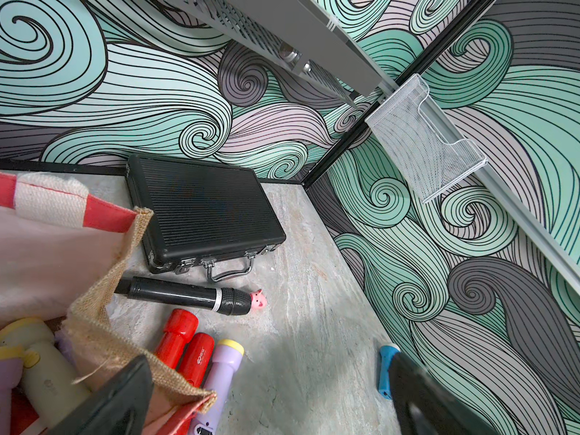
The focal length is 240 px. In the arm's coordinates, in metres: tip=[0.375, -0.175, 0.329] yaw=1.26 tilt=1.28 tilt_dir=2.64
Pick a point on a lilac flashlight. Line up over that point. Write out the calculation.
Lilac flashlight: at (228, 351)
Where the gripper would land: (192, 399)
Error right in the image ≈ 0.109 m
Error up in the image ≈ 0.095 m
Image right, in the arm's axes = (cos(yaw), sin(yaw)) = (cos(1.26), sin(1.26)) = (0.306, 0.952)
Image up, in the arm's axes = (-sin(yaw), cos(yaw)) = (-0.952, 0.306)
Move = error right * image right + error up * image up = 0.109 * (0.306, 0.952) + 0.095 * (-0.952, 0.306) = (-0.057, 0.133) m
Goal = tip + move = (0.375, -0.175) + (-0.057, 0.133) = (0.318, -0.042) m
Length of the move = sqrt((-0.057)^2 + 0.133^2) = 0.145 m
Lined up before moving (within 0.02 m)? 0.145 >= 0.02, so no
